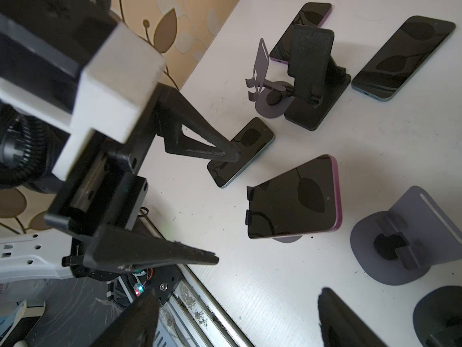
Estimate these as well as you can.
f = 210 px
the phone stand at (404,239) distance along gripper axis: 12.0 cm
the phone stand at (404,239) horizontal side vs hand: Right
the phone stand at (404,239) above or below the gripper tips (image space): Above
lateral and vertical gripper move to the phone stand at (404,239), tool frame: Right: 18.7 cm; down: 6.9 cm
